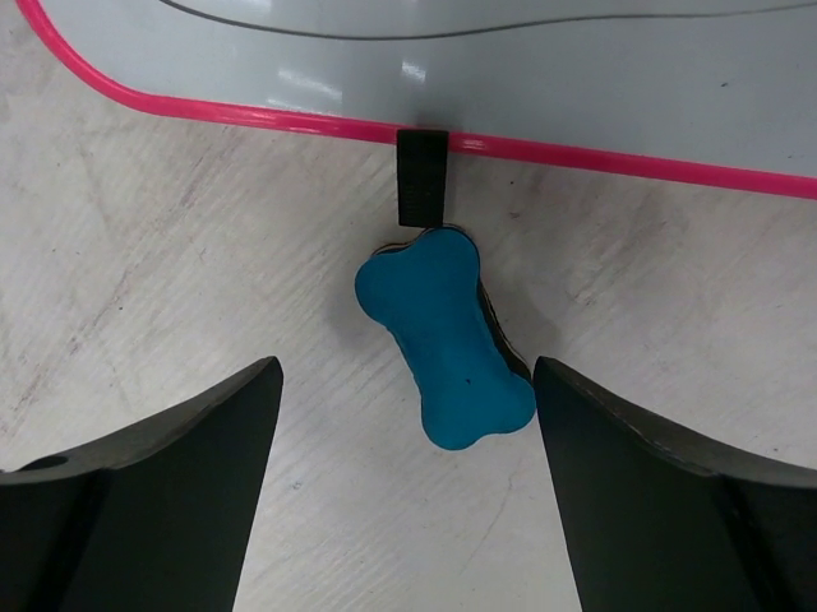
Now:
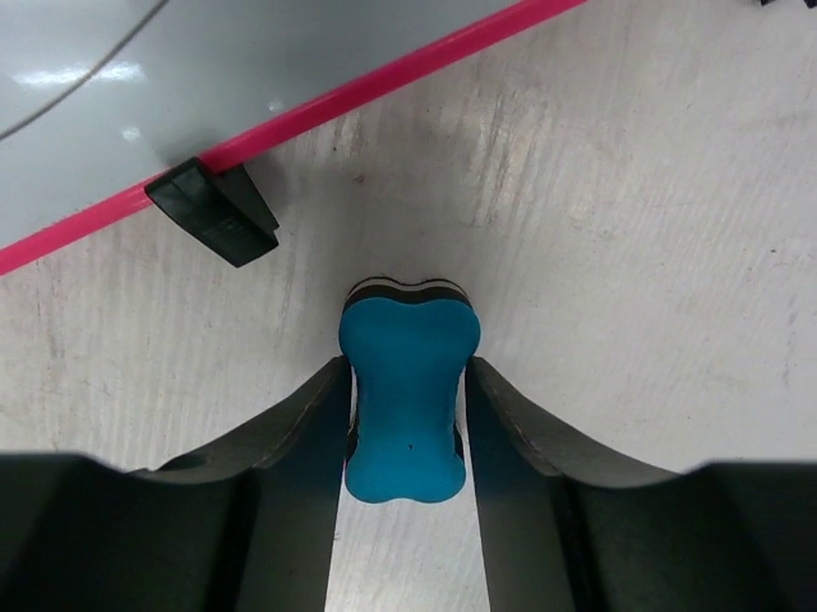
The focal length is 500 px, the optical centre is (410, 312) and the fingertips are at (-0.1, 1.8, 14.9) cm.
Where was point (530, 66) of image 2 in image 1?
[686, 211]
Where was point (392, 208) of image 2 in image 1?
[524, 250]
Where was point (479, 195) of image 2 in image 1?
[592, 280]
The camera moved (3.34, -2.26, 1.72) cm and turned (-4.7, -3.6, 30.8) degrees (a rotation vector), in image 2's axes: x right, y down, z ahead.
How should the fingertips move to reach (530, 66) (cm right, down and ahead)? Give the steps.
Same point in image 1: (686, 211)
Lens distortion: small
Corrected for the turn = (686, 211) rotated by (4.7, 3.6, -30.8) degrees = (627, 20)
Parallax in x = 627 - 530 = 97 px
Pixels from centre = 627 - 410 = 217 px
Depth = (focal length · move right - pixels from centre · move ahead) / parallax = (500 · 3.34 - 217 · 1.72) / 97 = (1670 - 373.24) / 97 = 1296.76 / 97 = 13.4 cm
Right of the camera = (x - centre x) · depth / focal length = (530 - 410) · 13.4 / 500 = 3.2 cm
Down from the camera = (y - centre y) · depth / focal length = (66 - 312) · 13.4 / 500 = -6.6 cm
Offset = (right, down, depth) - fingertips = (3.2, -6.6, 13.4) - (-0.1, 1.8, 14.9) = (3.3, -8.4, -1.5) cm
Would closing now pinch that exact spot? no
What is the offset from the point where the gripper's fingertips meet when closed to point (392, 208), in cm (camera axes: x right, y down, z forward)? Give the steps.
Same point in image 1: (524, 250)
Lens distortion: small
Corrected for the turn = (524, 250) rotated by (4.7, 3.6, -30.8) degrees = (498, 149)
Parallax in x = 498 - 392 = 106 px
Pixels from centre = 498 - 410 = 88 px
Depth = (focal length · move right - pixels from centre · move ahead) / parallax = (500 · 3.34 - 88 · 1.72) / 106 = (1670 - 151.36) / 106 = 1518.64 / 106 = 14.3 cm
Right of the camera = (x - centre x) · depth / focal length = (392 - 410) · 14.3 / 500 = -0.5 cm
Down from the camera = (y - centre y) · depth / focal length = (208 - 312) · 14.3 / 500 = -3.0 cm
Offset = (right, down, depth) - fingertips = (-0.5, -3.0, 14.3) - (-0.1, 1.8, 14.9) = (-0.4, -4.8, -0.6) cm
Would closing now pinch that exact spot? no
